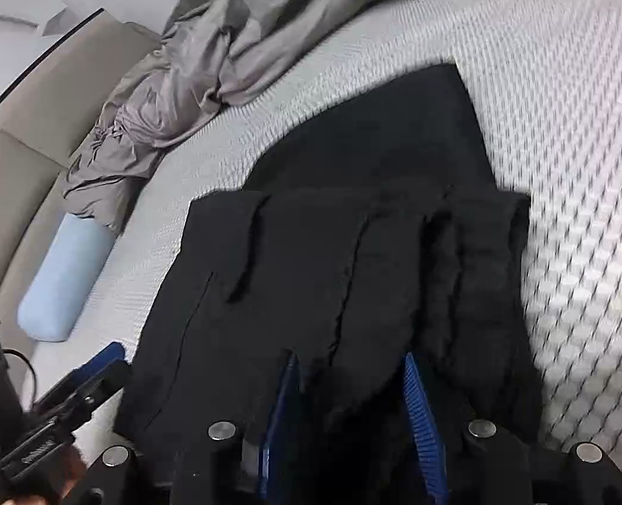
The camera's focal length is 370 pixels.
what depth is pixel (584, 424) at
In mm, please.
95 millimeters
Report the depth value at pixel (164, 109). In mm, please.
801 millimeters
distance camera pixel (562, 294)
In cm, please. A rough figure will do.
13 centimeters
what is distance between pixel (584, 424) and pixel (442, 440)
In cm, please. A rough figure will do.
8 centimeters
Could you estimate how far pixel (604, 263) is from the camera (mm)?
118 millimeters
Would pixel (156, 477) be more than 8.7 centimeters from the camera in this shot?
No
